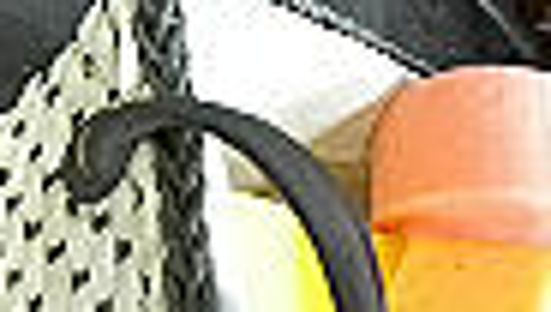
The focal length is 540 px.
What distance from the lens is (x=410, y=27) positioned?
1212 mm

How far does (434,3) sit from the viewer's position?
1.289m

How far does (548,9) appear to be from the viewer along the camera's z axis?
1.493 m

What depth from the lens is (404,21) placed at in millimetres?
1198

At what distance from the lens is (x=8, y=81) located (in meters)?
0.581
